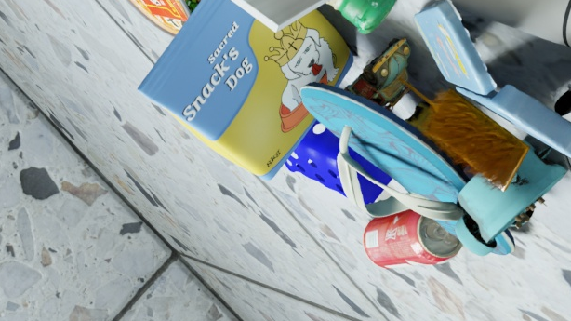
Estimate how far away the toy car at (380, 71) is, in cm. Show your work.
Edge pixels: (352, 92), (406, 39)
Physical span ≈ 6.9 cm
Apparent span = √((406 - 352)² + (92 - 39)²) = 76 px
Focal length ≈ 850 px
Distance from the camera = focal length × physical span / apparent span = 850 × 6.9 / 76 = 77.2 cm
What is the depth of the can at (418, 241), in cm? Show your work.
Edge pixels: (363, 246), (460, 241)
Physical span ≈ 11.2 cm
Apparent span = √((460 - 363)² + (246 - 241)²) = 97 px
Distance from the camera = focal length × physical span / apparent span = 850 × 11.2 / 97 = 98.1 cm
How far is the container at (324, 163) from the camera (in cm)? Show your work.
Edge pixels: (298, 142), (375, 201)
Physical span ≈ 10.4 cm
Apparent span = √((375 - 298)² + (201 - 142)²) = 97 px
Distance from the camera = focal length × physical span / apparent span = 850 × 10.4 / 97 = 91.1 cm
